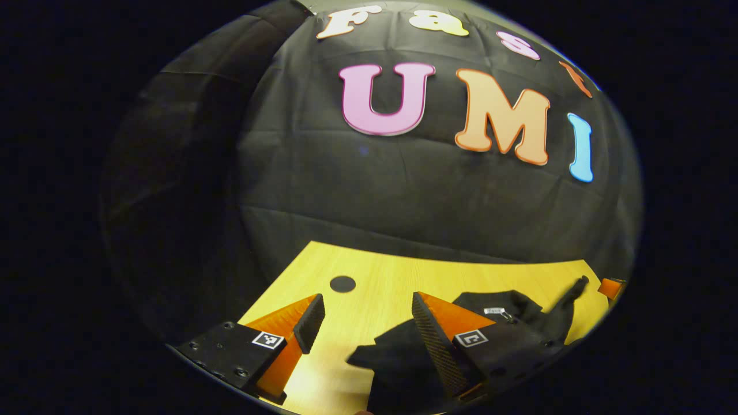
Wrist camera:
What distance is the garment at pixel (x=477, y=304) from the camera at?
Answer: Roughly 24.9 cm.
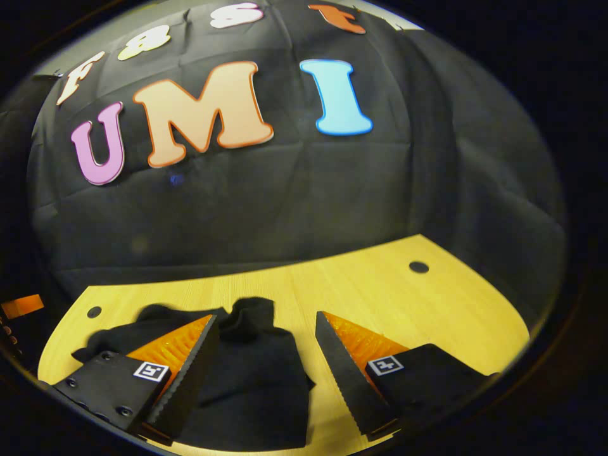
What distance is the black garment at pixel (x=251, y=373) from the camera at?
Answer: Roughly 21.9 cm.
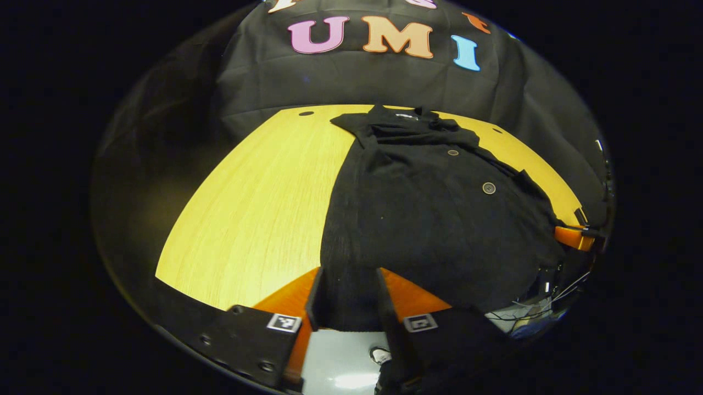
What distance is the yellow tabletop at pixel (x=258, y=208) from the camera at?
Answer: Roughly 19.1 cm.
